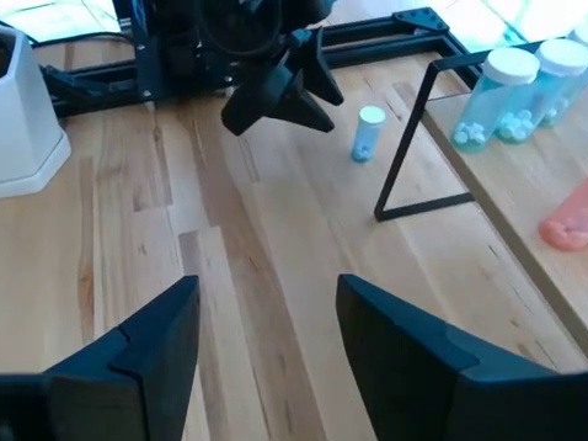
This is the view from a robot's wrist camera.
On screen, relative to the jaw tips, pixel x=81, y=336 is lower.
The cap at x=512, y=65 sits 0.21 m from the gripper's fingertips.
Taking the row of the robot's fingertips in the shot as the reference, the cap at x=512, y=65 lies above it.
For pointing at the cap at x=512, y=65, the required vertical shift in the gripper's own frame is up.
